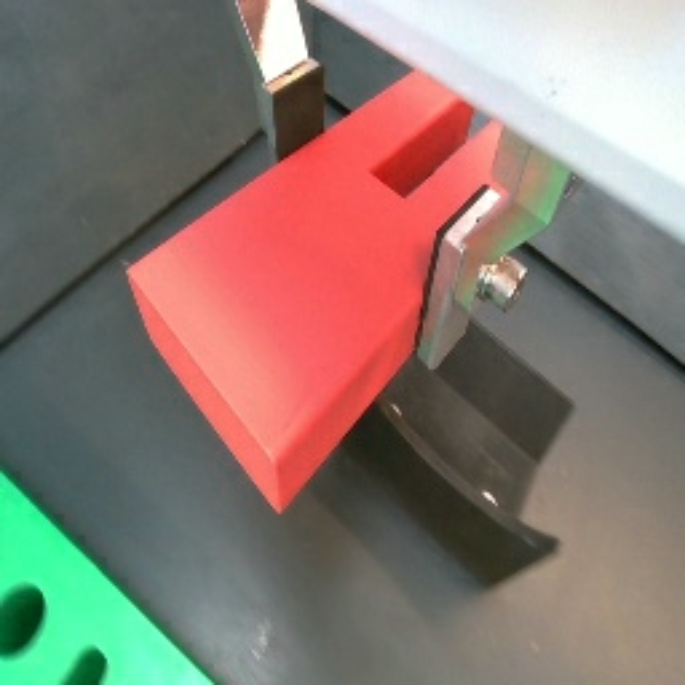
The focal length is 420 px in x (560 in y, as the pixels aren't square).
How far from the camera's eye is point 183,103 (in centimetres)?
35.4

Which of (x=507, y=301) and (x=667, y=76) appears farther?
(x=507, y=301)

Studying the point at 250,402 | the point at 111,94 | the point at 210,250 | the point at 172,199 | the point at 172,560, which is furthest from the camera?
the point at 172,199

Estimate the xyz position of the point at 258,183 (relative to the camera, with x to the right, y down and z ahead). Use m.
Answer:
(-0.027, -0.042, 0.146)

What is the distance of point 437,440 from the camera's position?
0.29 metres

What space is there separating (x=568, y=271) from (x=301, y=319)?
0.34 m

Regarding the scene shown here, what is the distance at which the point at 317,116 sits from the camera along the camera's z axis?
0.519ft

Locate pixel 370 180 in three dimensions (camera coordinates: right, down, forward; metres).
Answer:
(0.013, -0.044, 0.150)

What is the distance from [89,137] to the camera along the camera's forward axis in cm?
31.0

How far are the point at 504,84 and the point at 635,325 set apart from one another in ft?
1.22

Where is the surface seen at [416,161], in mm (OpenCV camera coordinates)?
(34, -58, 176)

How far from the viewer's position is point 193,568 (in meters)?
0.25

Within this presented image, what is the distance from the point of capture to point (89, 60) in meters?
0.31

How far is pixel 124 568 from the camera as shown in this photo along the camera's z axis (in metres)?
0.24

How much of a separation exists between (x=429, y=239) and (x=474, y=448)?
187 mm

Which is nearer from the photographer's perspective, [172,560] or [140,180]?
[172,560]

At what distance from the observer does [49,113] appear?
0.960ft

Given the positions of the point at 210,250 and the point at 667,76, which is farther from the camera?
the point at 210,250

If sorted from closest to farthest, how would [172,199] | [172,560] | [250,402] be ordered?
[250,402] → [172,560] → [172,199]

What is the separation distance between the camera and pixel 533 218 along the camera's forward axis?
10.1cm

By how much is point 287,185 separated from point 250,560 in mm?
179

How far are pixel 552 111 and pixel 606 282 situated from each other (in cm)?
36.2

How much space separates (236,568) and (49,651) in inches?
3.75
